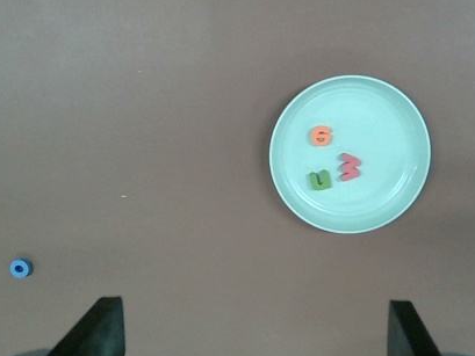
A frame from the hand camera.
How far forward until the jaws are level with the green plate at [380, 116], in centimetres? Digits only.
41

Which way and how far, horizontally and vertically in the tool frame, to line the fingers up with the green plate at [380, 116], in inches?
right: 5, then up: 2

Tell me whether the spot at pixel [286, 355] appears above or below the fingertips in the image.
below

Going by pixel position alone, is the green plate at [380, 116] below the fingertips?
no

